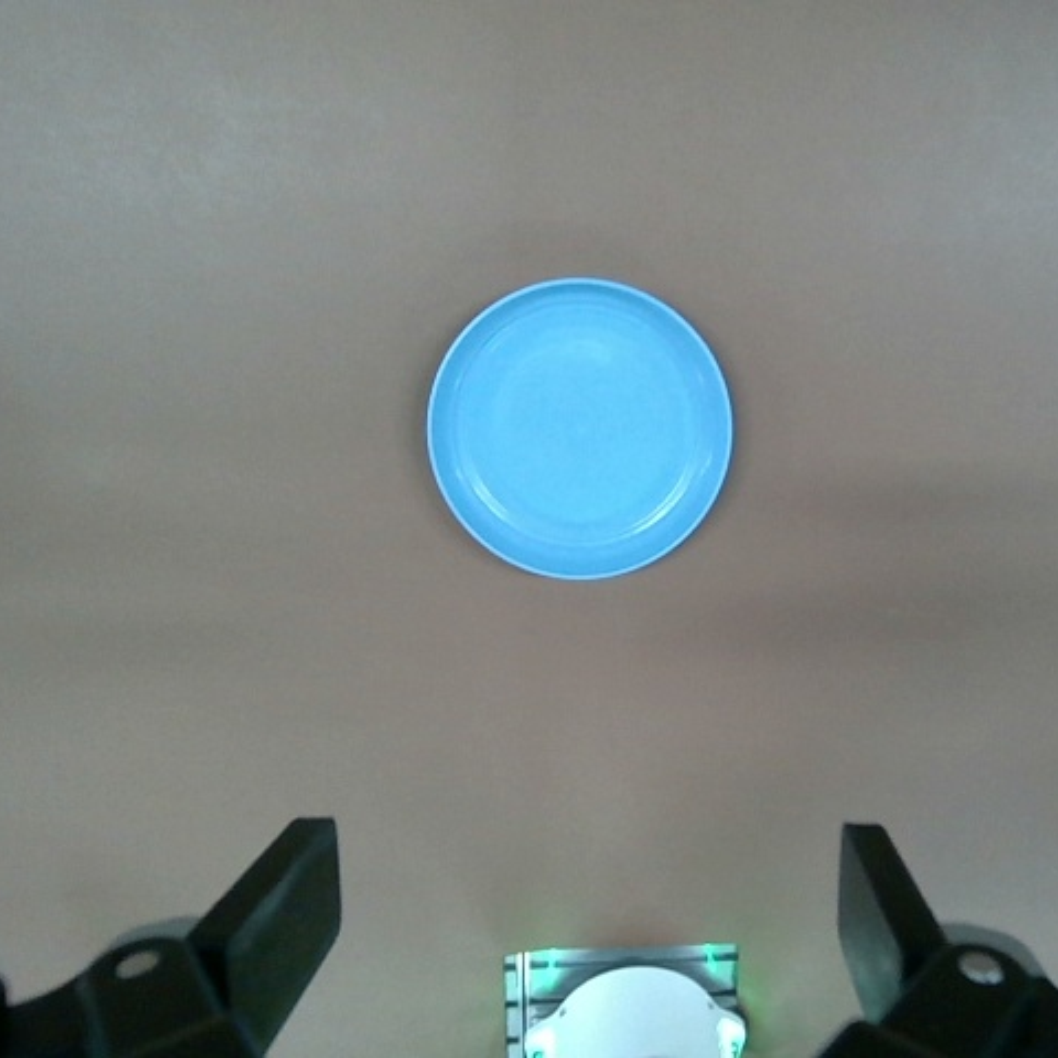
the plate measured width: 197 mm
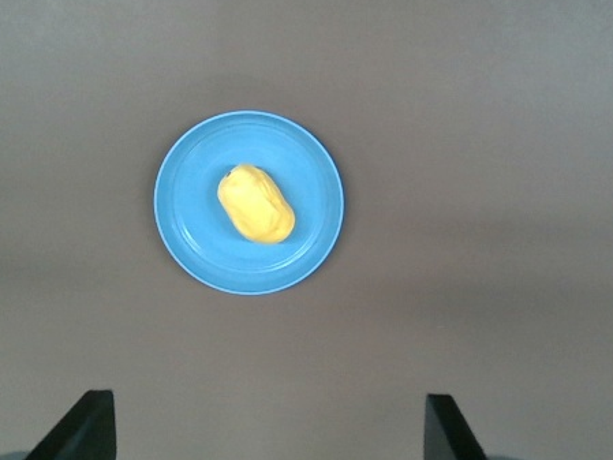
the potato measured width: 56 mm
